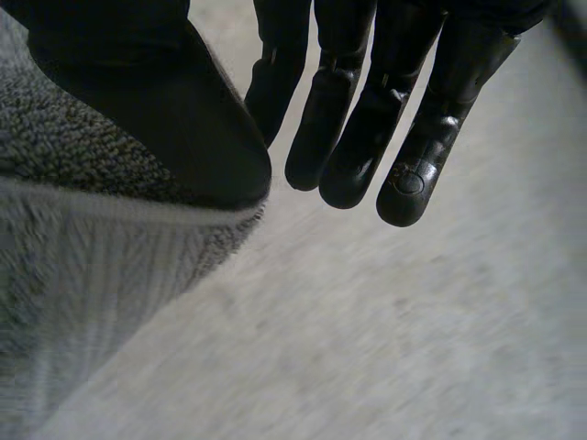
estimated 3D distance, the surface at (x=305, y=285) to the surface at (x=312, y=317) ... 5 cm
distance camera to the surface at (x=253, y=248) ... 60 cm
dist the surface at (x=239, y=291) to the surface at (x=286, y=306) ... 8 cm
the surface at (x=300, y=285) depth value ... 61 cm
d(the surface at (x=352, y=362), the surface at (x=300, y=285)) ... 15 cm
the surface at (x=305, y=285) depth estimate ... 61 cm
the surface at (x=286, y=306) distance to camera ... 59 cm
